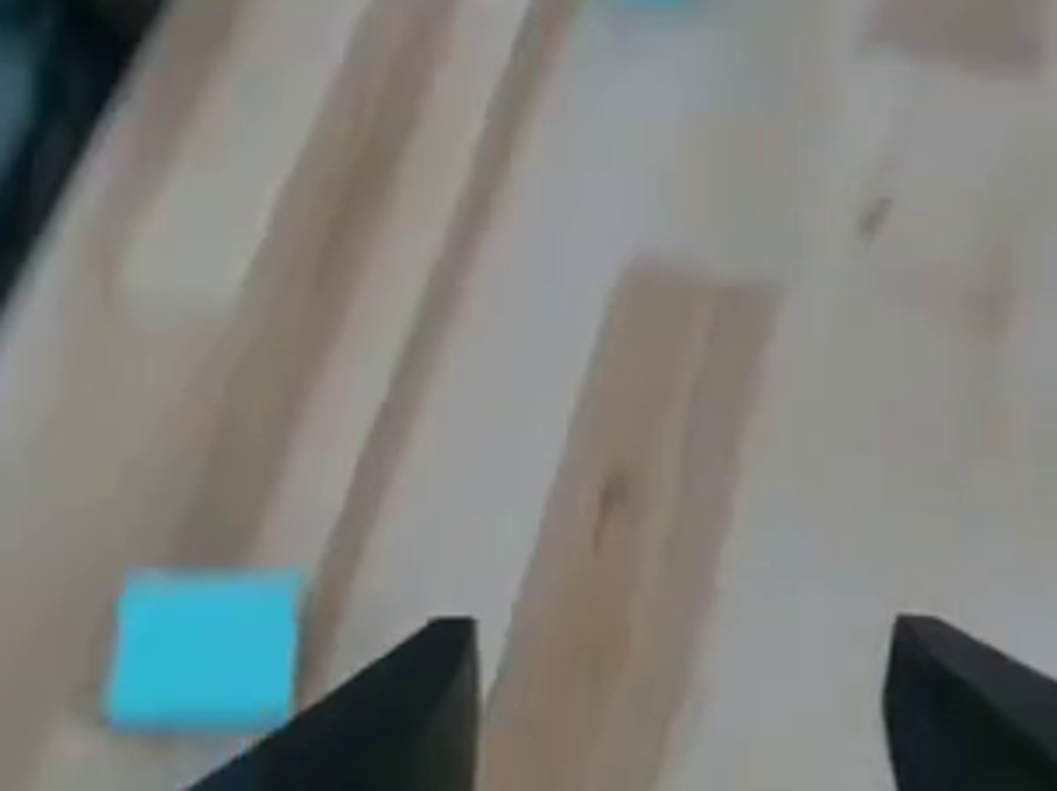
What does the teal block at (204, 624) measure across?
4.0 cm
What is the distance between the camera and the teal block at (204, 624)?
25.1 cm
